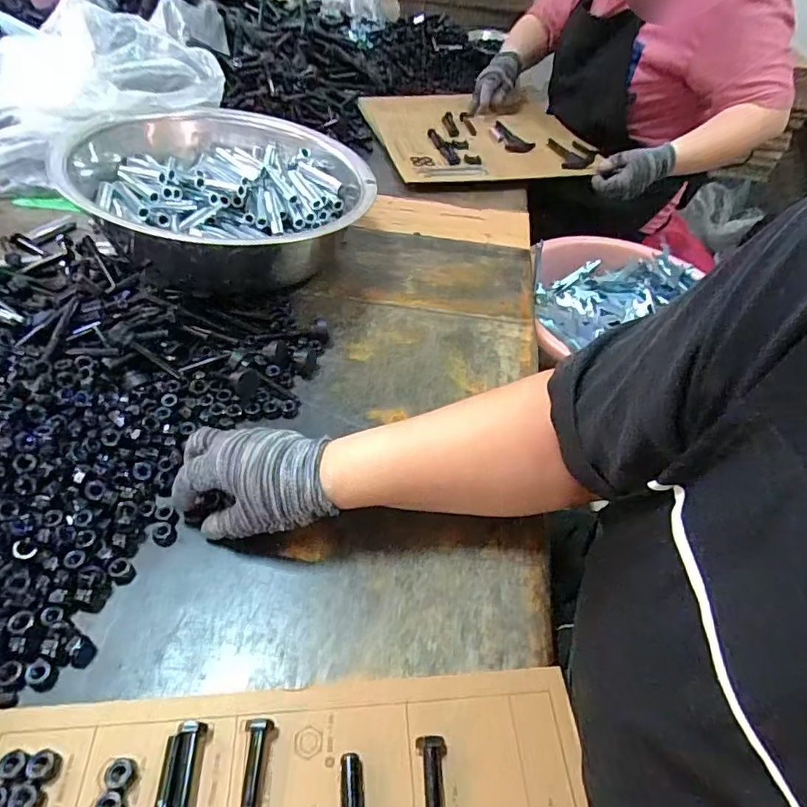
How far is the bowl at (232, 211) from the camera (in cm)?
66.1
